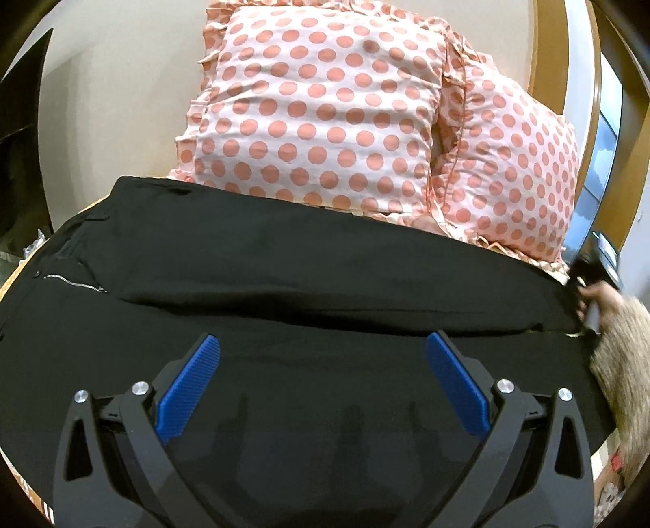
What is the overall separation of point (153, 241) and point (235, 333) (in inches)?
5.81

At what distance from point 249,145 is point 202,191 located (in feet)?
0.33

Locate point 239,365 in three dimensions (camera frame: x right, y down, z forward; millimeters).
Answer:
(-56, 65, 147)

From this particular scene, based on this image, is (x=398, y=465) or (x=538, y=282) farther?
(x=538, y=282)

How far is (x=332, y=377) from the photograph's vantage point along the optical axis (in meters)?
0.15

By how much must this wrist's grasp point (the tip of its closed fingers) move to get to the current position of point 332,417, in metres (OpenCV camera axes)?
(0.005, 0.057, 0.000)

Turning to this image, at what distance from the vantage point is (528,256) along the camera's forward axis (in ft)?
1.31

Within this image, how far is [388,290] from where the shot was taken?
0.21 metres

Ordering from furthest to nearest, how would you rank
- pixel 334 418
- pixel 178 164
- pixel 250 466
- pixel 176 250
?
pixel 178 164
pixel 176 250
pixel 334 418
pixel 250 466

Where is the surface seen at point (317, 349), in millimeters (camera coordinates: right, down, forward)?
(-5, 59, 170)

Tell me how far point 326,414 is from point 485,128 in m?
0.50

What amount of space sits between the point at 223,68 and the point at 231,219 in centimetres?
28.0

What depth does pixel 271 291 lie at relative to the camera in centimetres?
17.3

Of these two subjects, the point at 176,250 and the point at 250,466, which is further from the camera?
the point at 176,250

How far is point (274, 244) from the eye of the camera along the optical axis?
0.779ft

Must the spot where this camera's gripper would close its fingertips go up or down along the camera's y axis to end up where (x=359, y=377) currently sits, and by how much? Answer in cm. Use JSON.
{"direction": "down", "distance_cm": 4.1}

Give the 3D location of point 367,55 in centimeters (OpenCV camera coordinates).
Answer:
(6.8, -33.6, 28.9)

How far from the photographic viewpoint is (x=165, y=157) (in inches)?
17.53

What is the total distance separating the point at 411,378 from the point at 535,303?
221mm

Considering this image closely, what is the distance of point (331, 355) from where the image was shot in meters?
0.17

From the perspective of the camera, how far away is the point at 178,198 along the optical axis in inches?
12.46

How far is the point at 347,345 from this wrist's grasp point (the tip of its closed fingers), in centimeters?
5.5

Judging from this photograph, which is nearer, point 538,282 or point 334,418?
point 334,418

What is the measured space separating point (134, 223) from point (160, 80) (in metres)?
0.39

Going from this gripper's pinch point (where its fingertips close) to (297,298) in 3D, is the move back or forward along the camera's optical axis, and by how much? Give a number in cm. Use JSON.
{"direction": "forward", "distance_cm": 4.7}

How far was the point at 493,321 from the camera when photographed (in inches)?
8.09

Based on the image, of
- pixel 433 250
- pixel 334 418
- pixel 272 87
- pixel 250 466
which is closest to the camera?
pixel 250 466
